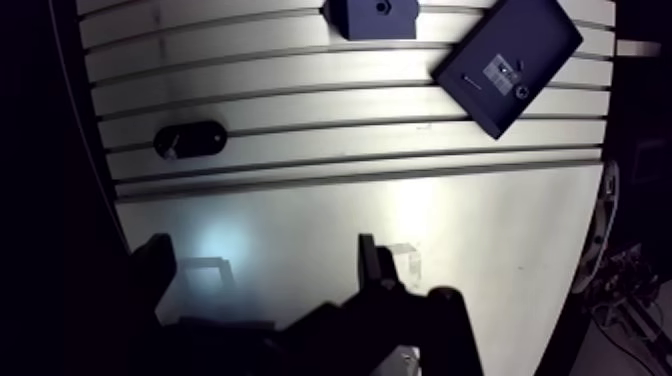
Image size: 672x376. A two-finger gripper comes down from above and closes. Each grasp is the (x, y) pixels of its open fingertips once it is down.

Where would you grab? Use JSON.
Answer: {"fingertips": [[176, 123], [191, 172]]}

